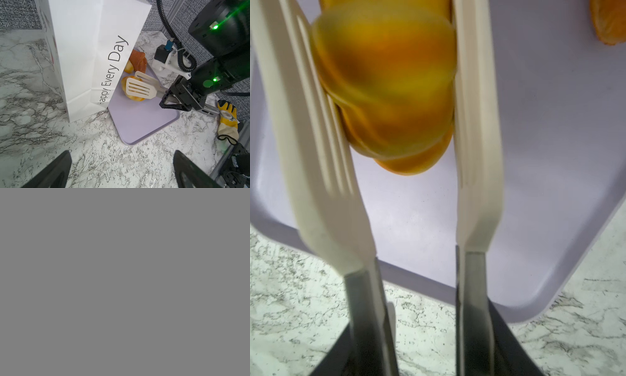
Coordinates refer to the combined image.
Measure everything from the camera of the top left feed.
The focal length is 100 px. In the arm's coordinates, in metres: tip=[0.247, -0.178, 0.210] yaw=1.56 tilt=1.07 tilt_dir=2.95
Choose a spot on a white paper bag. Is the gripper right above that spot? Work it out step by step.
White paper bag: at (90, 48)
Spot straight below the gripper: (95, 165)
Offset right in the picture ≈ -0.044 m
Offset up in the picture ≈ 0.116 m
Picture right, in the arm's axes = (cos(yaw), sin(yaw)) = (cos(1.56), sin(1.56)) = (0.011, 1.000)
Picture up, in the arm's axes = (-sin(yaw), cos(yaw)) = (-1.000, 0.011)
Move = offset right · picture right + offset up · picture up = -0.044 · (0.011, 1.000) + 0.116 · (-1.000, 0.011) = (-0.116, -0.043) m
Target = tip + move = (0.247, -0.178) + (-0.116, -0.043) = (0.131, -0.221) m
Length of the move = √((-0.116)² + (-0.043)²) = 0.124 m
Lined up (within 0.02 m)? 0.124 ≥ 0.02, so no
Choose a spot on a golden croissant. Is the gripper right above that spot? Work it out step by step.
Golden croissant: at (132, 97)
Spot straight below the gripper: (95, 165)
Offset right in the picture ≈ 0.091 m
Offset up in the picture ≈ 0.170 m
Picture right, in the arm's axes = (cos(yaw), sin(yaw)) = (cos(1.56), sin(1.56)) = (0.011, 1.000)
Picture up, in the arm's axes = (-sin(yaw), cos(yaw)) = (-1.000, 0.011)
Move = offset right · picture right + offset up · picture up = 0.091 · (0.011, 1.000) + 0.170 · (-1.000, 0.011) = (-0.169, 0.093) m
Target = tip + move = (0.247, -0.178) + (-0.169, 0.093) = (0.078, -0.085) m
Length of the move = √((-0.169)² + 0.093²) = 0.193 m
Lined up (within 0.02 m)? 0.193 ≥ 0.02, so no
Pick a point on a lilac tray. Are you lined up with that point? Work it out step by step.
Lilac tray: at (142, 120)
Spot straight below the gripper: (95, 165)
Offset right in the picture ≈ 0.141 m
Offset up in the picture ≈ 0.121 m
Picture right, in the arm's axes = (cos(yaw), sin(yaw)) = (cos(1.56), sin(1.56)) = (0.011, 1.000)
Picture up, in the arm's axes = (-sin(yaw), cos(yaw)) = (-1.000, 0.011)
Move = offset right · picture right + offset up · picture up = 0.141 · (0.011, 1.000) + 0.121 · (-1.000, 0.011) = (-0.119, 0.142) m
Target = tip + move = (0.247, -0.178) + (-0.119, 0.142) = (0.128, -0.036) m
Length of the move = √((-0.119)² + 0.142²) = 0.185 m
Lined up (within 0.02 m)? 0.185 ≥ 0.02, so no
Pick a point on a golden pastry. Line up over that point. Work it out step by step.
Golden pastry: at (128, 68)
Spot straight below the gripper: (95, 165)
Offset right in the picture ≈ 0.091 m
Offset up in the picture ≈ 0.309 m
Picture right, in the arm's axes = (cos(yaw), sin(yaw)) = (cos(1.56), sin(1.56)) = (0.011, 1.000)
Picture up, in the arm's axes = (-sin(yaw), cos(yaw)) = (-1.000, 0.011)
Move = offset right · picture right + offset up · picture up = 0.091 · (0.011, 1.000) + 0.309 · (-1.000, 0.011) = (-0.308, 0.094) m
Target = tip + move = (0.247, -0.178) + (-0.308, 0.094) = (-0.061, -0.084) m
Length of the move = √((-0.308)² + 0.094²) = 0.322 m
Already lined up (within 0.02 m)? 0.322 ≥ 0.02, so no
